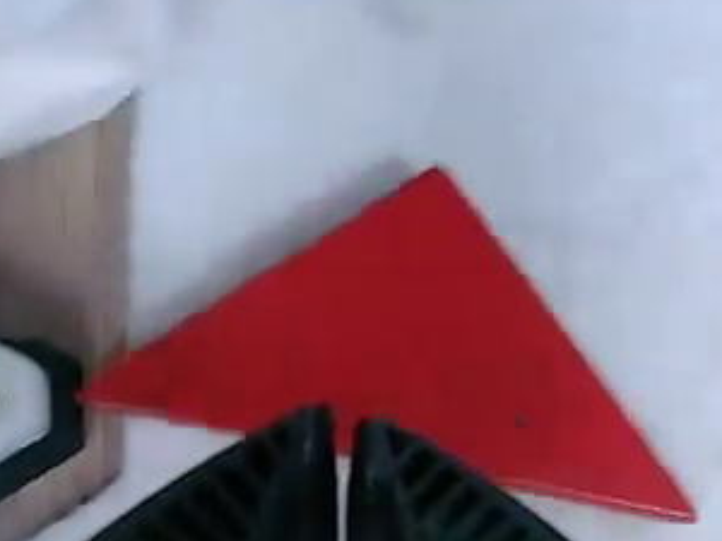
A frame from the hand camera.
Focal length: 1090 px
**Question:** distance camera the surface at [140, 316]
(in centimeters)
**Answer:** Estimated at 17.3 cm.

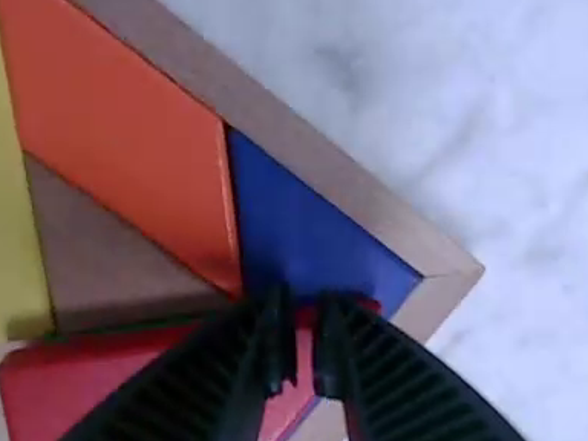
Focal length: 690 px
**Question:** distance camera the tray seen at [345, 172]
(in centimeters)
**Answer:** Estimated at 13.0 cm.

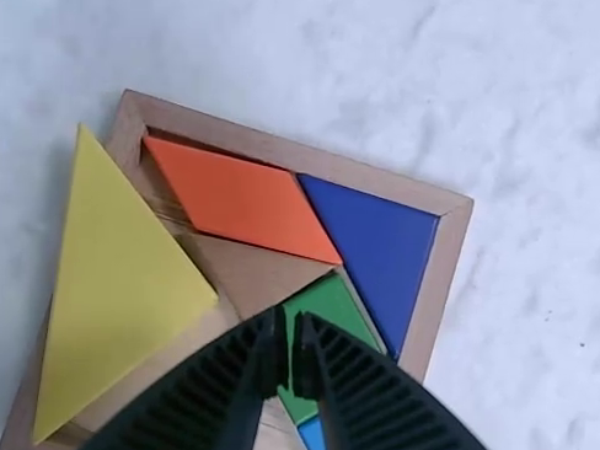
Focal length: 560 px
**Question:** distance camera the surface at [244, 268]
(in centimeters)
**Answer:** Estimated at 18.3 cm.

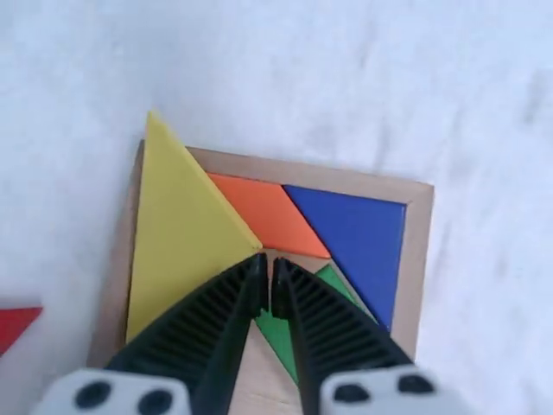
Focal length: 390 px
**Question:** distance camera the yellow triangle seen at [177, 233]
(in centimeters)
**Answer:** Estimated at 15.5 cm.

